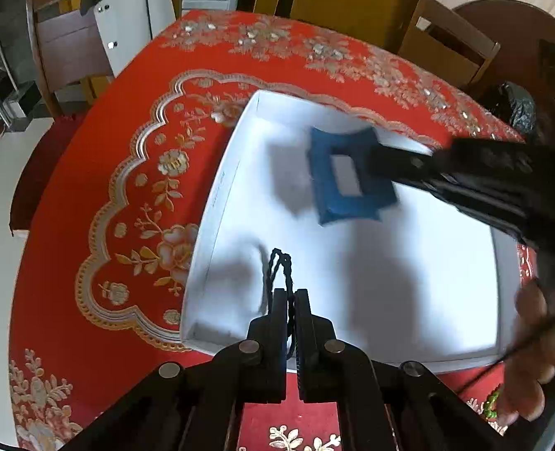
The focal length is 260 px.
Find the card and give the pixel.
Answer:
(349, 175)

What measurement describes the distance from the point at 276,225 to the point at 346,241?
58 mm

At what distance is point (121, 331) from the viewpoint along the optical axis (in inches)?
5.58

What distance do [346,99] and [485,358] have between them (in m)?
0.339

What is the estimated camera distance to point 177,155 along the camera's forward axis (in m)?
0.202

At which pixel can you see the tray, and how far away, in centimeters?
[225,182], 18.0 centimeters

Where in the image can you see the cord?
(288,275)

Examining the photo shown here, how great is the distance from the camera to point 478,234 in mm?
242

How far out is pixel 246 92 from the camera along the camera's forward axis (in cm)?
24.9

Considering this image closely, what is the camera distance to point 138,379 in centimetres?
13.1

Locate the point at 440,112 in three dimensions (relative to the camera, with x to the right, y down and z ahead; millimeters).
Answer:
(274, -198, 339)

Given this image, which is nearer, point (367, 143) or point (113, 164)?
point (367, 143)

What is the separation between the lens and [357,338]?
0.169 metres

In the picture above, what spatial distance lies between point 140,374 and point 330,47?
0.478 meters

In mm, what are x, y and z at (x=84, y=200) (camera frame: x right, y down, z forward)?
(-164, -23, 170)

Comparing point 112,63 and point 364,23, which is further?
point 364,23

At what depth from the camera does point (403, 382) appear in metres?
0.058

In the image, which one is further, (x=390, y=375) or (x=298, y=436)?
(x=298, y=436)

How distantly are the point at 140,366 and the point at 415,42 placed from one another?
37.97 inches

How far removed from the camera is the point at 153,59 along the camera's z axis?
9.99 inches
